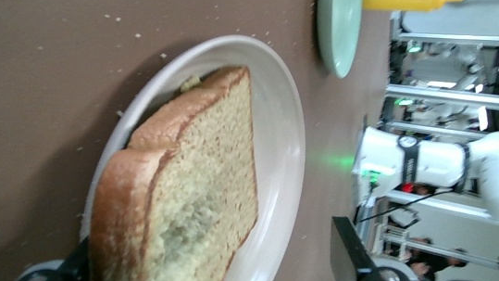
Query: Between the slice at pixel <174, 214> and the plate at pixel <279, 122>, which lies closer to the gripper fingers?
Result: the slice
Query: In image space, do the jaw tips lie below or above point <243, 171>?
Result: below
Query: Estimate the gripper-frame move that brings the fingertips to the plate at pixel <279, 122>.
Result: 0.033 m to the right, 0.025 m up and 0.122 m forward
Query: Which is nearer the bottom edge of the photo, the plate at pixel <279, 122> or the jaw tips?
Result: the jaw tips
